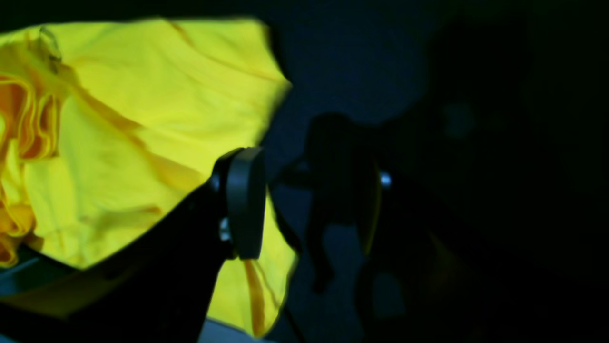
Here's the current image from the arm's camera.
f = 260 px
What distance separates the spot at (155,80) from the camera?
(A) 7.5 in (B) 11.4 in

A

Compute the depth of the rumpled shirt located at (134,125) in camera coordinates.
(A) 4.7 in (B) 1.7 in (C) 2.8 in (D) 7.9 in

D

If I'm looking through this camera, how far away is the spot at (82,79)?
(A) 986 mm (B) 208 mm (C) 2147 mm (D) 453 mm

B

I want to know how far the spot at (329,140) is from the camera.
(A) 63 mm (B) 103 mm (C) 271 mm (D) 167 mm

D

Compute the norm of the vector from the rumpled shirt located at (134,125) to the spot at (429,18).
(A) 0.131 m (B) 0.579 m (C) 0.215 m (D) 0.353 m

C

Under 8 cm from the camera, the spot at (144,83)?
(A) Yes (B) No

B

